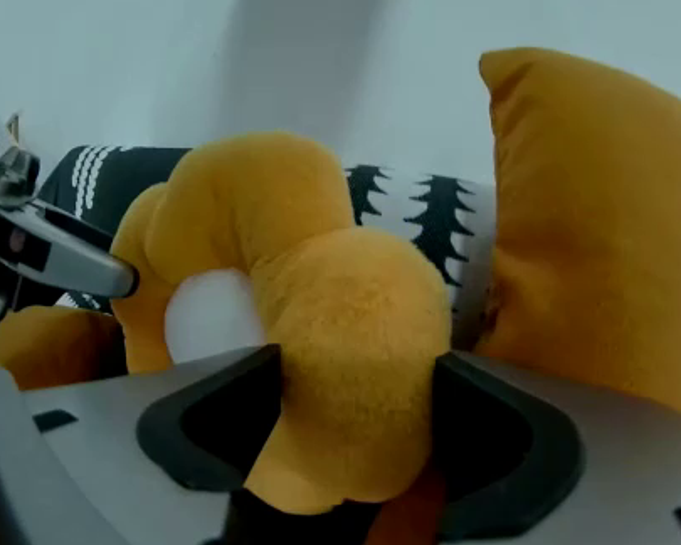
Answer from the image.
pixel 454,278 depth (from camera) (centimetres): 14.6
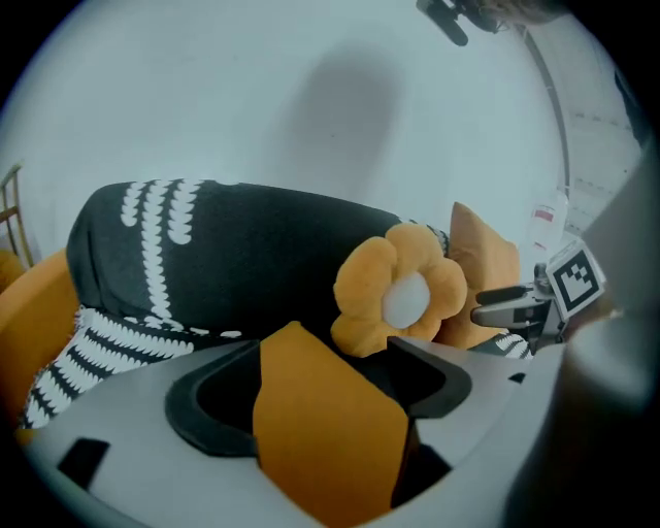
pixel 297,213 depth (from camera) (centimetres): 25.3
